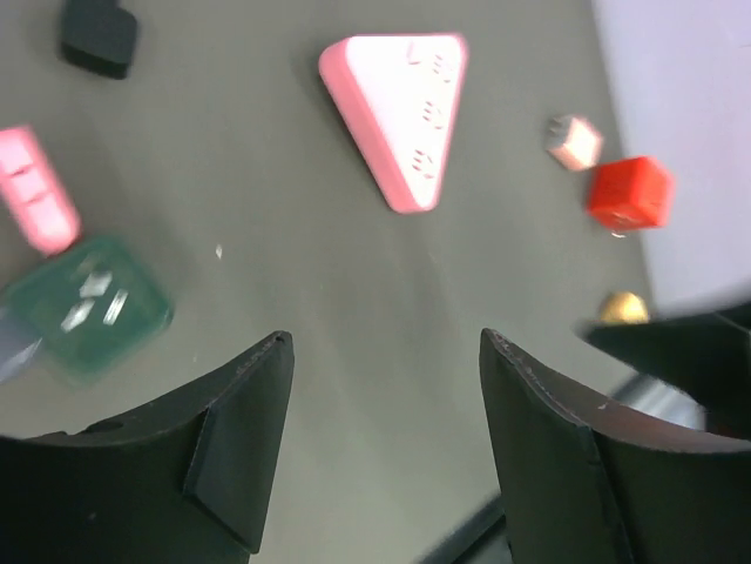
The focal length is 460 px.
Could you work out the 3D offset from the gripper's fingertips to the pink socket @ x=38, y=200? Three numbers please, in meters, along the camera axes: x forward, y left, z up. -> 0.048, 0.150, 0.055
